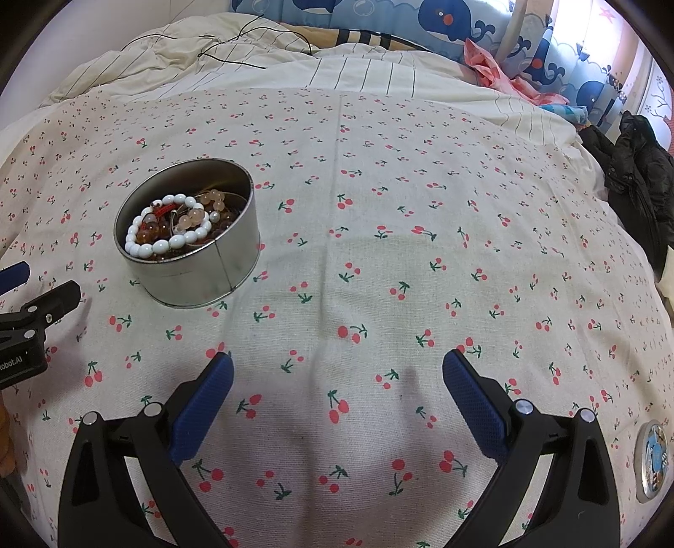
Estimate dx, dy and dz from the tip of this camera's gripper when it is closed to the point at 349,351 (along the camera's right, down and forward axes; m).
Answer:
(0.005, -0.001, 0.003)

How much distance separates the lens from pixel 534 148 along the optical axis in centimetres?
37.7

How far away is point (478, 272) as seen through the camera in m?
0.168

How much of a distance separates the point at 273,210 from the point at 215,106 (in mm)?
272

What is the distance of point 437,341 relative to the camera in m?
0.142

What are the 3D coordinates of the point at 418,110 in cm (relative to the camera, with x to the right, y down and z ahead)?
(13.2, -28.1, 33.9)

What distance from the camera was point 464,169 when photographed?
24.5 centimetres

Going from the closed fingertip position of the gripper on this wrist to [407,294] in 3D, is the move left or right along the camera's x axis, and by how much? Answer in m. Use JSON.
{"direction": "right", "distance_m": 0.042}

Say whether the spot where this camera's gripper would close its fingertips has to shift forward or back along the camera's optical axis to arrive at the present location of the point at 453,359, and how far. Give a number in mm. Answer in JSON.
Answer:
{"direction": "back", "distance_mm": 33}

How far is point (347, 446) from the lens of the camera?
9.9 cm

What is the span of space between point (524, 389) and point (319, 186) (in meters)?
0.216

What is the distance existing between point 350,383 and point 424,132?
1.117 ft

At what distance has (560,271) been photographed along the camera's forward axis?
0.179 meters

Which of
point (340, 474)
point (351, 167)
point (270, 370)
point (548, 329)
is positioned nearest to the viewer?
point (340, 474)

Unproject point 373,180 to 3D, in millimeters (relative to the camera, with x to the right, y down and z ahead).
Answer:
(32, -91, 216)

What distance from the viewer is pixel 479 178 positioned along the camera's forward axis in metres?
0.244

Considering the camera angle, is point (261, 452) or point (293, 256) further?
point (293, 256)

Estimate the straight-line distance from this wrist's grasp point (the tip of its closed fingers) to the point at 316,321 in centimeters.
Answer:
2.3

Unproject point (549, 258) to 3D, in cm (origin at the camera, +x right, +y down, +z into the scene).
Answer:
(20.1, -2.4, 18.4)

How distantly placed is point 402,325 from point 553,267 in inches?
6.77

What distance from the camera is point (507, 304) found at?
0.518 feet

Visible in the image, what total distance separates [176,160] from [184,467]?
27.4cm

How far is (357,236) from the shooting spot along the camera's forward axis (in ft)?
0.565

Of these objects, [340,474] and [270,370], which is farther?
[270,370]

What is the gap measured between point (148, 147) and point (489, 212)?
0.390m

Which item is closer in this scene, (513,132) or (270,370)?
(270,370)

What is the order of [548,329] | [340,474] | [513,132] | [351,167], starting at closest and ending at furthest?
[340,474] < [548,329] < [351,167] < [513,132]
